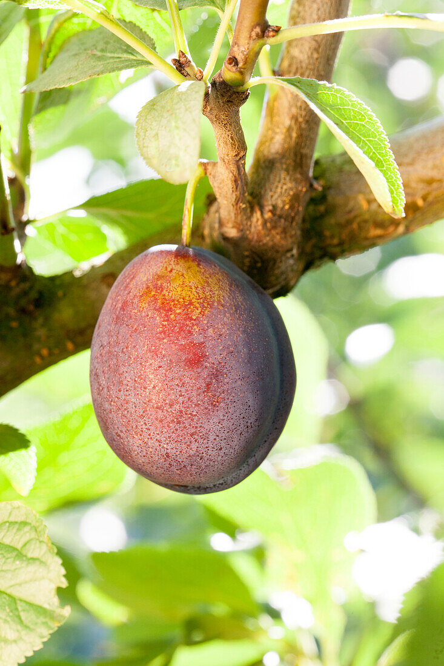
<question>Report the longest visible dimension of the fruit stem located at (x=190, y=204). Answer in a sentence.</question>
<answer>The maximum extent of the fruit stem located at (x=190, y=204) is roughly 0.7 inches.</answer>
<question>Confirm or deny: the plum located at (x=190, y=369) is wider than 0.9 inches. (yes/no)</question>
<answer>Yes.</answer>
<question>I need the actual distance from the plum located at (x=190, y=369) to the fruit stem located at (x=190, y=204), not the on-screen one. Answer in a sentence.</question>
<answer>The 3D distance between the plum located at (x=190, y=369) and the fruit stem located at (x=190, y=204) comes to 1.5 inches.</answer>
